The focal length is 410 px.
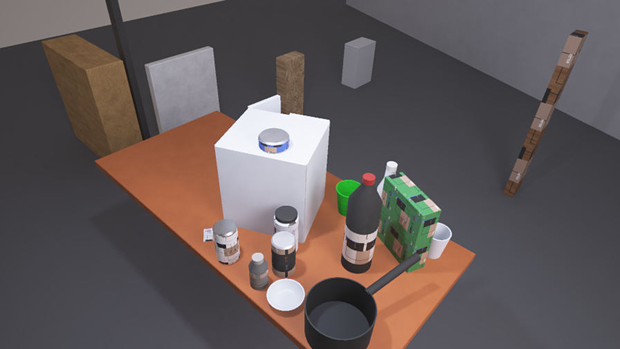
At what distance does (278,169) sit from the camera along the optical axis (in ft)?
3.570

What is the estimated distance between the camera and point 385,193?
3.804 feet

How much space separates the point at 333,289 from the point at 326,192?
44.9 cm

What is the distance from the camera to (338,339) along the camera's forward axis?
0.880m

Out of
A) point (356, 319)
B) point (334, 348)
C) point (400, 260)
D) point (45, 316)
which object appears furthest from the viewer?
point (45, 316)

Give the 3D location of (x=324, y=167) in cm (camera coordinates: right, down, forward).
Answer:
(4.8, -2.3, 130.7)

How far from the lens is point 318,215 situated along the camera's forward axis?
1329mm

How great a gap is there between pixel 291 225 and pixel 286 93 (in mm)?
1864

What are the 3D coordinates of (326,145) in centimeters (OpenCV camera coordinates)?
(5.3, -9.1, 126.3)

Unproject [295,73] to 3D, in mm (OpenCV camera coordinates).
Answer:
(-98, -703, 2817)

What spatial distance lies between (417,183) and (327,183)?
4.152 ft

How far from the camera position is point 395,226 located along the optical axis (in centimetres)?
115.2

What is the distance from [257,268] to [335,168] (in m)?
1.672

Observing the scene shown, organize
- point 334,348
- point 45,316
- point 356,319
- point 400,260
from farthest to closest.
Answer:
point 45,316
point 400,260
point 356,319
point 334,348

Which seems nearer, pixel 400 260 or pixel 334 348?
pixel 334 348

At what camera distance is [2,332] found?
5.492ft

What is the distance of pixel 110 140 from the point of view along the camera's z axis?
241.2cm

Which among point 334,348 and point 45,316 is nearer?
point 334,348

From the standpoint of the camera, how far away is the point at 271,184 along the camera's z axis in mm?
1128

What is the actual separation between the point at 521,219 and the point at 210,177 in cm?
181.2

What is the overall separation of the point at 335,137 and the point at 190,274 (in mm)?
1482

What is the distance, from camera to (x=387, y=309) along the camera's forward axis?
1056mm

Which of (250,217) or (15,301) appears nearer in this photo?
(250,217)
